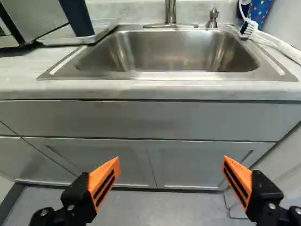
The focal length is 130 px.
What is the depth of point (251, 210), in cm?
11.5
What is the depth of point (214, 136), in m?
0.423
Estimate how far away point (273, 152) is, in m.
0.484
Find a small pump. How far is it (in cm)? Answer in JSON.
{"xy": [212, 19], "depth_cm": 60.3}
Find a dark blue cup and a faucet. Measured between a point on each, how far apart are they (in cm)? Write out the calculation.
Dark blue cup: at (78, 14), depth: about 44.0 cm
Faucet: at (170, 9), depth: about 60.8 cm
Gap across the image: about 36.7 cm
Depth gap = 60.8 - 44.0 = 16.8 cm
Distance = sqrt(gap across the image^2 + depth gap^2) = sqrt(36.7^2 + 16.8^2) = 40.4 cm
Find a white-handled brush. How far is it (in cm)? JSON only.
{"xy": [283, 48], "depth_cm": 38.5}
